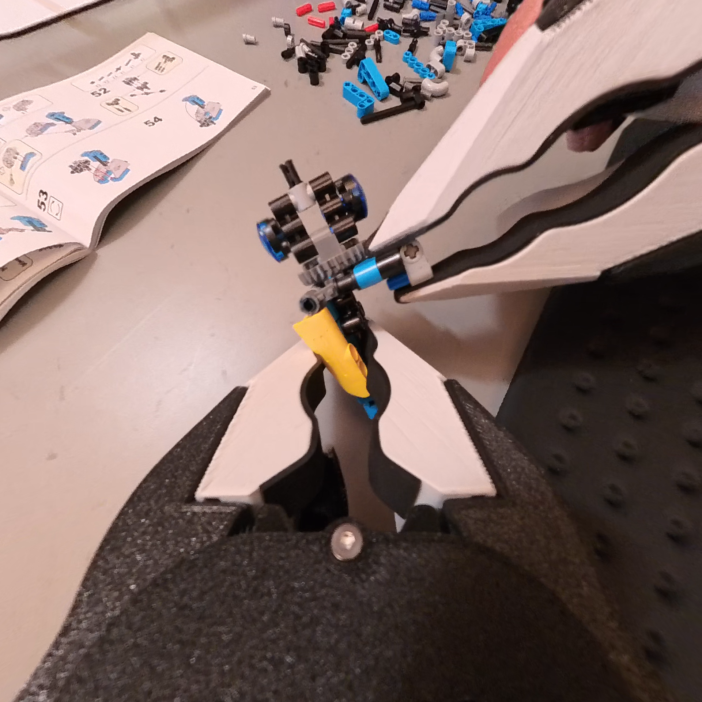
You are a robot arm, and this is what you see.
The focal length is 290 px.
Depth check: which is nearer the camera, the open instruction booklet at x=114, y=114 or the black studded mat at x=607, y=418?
the black studded mat
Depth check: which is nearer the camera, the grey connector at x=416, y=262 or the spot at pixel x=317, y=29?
the grey connector at x=416, y=262
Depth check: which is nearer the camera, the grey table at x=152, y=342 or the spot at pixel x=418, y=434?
the spot at pixel x=418, y=434
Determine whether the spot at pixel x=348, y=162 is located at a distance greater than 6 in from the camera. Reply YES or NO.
YES
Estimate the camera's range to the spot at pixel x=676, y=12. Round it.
6 cm
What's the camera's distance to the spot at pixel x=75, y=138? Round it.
20 cm
